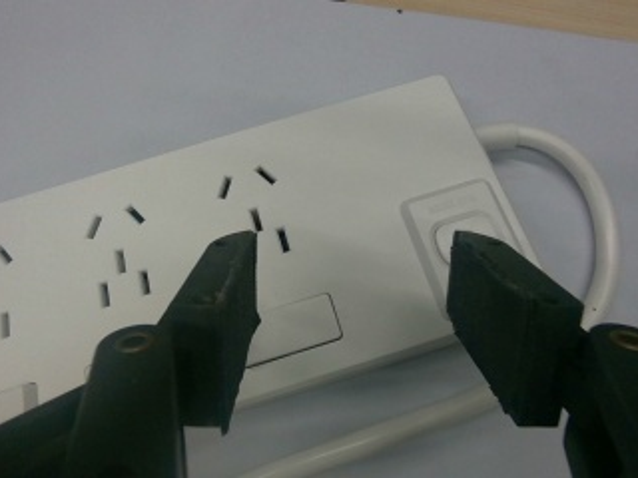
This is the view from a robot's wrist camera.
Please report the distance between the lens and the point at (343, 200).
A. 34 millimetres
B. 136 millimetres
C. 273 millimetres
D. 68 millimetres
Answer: B
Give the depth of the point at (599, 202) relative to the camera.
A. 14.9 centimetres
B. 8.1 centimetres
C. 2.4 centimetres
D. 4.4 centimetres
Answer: A
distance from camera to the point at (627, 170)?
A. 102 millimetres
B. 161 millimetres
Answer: B
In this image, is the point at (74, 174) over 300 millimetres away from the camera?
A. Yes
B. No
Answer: B
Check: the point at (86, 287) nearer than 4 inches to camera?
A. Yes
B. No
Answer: B
